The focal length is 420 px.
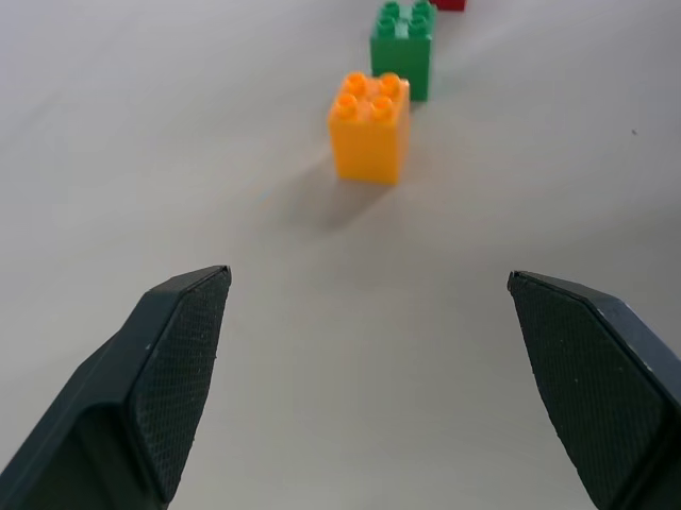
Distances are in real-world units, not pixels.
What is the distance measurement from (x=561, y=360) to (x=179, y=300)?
72 millimetres

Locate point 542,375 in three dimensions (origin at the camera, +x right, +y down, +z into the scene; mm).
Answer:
(42, 25, 87)

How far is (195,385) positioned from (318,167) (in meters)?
0.173

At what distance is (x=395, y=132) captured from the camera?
0.638 feet

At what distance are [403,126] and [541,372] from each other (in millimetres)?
154

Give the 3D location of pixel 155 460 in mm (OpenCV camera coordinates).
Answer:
(-28, 31, 62)

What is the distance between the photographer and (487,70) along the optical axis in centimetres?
24.8

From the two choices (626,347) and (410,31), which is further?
(410,31)

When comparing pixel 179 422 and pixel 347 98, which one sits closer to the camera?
pixel 179 422

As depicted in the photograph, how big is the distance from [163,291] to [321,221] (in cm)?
13.8

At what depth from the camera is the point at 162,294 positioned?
0.074 m

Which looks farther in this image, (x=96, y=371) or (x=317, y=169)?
(x=317, y=169)

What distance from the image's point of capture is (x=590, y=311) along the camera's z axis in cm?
7.2

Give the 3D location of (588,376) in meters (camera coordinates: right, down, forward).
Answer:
(0.043, 0.021, 0.071)

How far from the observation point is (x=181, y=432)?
0.070 m

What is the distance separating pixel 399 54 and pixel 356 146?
0.070 metres

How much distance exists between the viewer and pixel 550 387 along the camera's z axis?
0.272ft

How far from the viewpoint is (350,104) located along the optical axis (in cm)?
19.9

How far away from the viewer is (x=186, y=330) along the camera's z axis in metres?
0.074

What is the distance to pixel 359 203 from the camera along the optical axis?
21.2 cm
